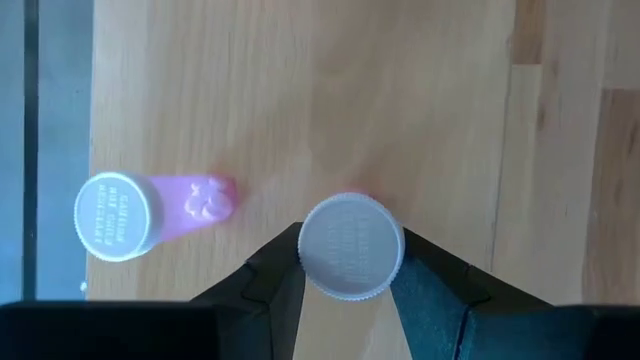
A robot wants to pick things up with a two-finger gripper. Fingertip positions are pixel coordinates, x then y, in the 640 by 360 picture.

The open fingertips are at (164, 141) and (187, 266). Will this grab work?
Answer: Yes

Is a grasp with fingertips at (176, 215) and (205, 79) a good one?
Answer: No

